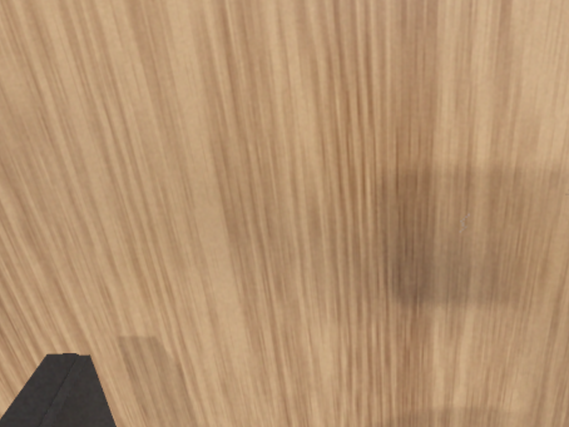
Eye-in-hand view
Fingertips to the point at (346, 416): how far, in millimetres? Number only.
35
What lateral offset separates the point at (171, 242) from the gripper's fingertips, in millimetres?
left by 36
In 3D, how far are the fingertips from the point at (288, 30), in millimetres? Number only.
67
How far must I push the gripper forward so the fingertips line up with the point at (171, 242), in millimetres? Number only.
19
